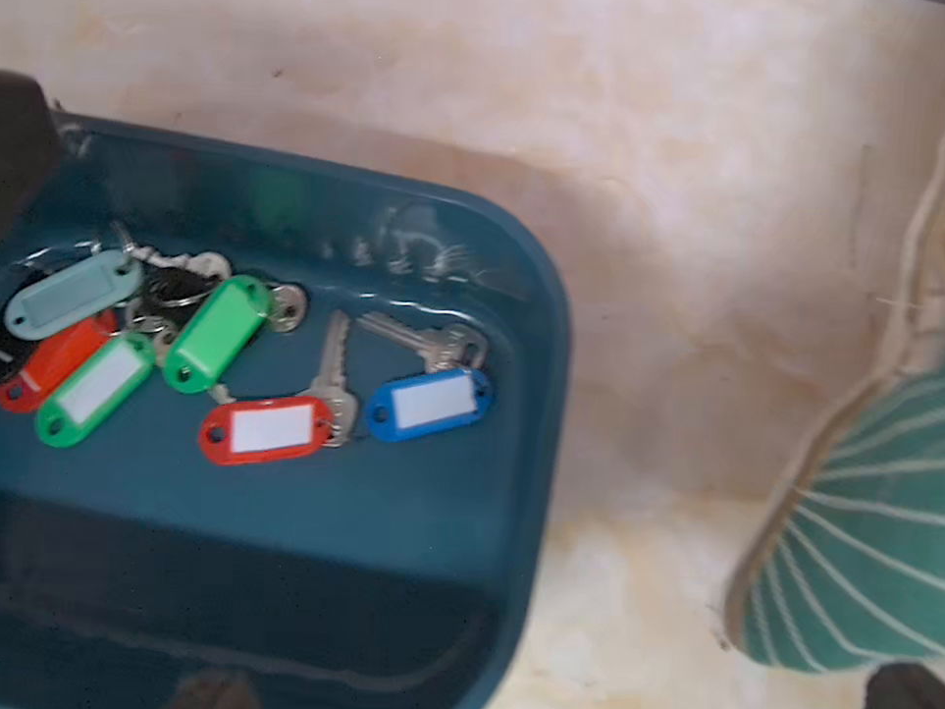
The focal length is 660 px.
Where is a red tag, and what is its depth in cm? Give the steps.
Location: (282, 427)
Edges: (199, 437), (334, 424)
Apparent size = √((334 - 199)² + (437 - 424)²) = 136 px
Actual size ≈ 5.2 cm
Distance from the camera = focal length · actual size / apparent size = 660 · 5.2 / 136 = 25.2 cm
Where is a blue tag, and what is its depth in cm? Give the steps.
Location: (432, 403)
Edges: (365, 418), (491, 390)
Apparent size = √((491 - 365)² + (418 - 390)²) = 129 px
Actual size ≈ 5.0 cm
Distance from the camera = focal length · actual size / apparent size = 660 · 5.0 / 129 = 25.6 cm
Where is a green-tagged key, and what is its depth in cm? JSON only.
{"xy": [229, 317], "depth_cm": 26.0}
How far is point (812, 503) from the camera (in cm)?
17.7
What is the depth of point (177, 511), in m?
0.244
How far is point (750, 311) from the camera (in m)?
0.286
